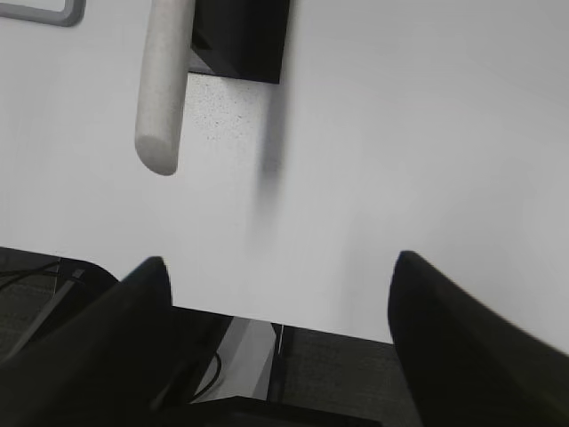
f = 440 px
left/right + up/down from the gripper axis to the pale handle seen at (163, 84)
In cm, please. 5.1 centimeters left / 3.8 centimeters up
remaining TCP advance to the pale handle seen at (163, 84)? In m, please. 0.100 meters
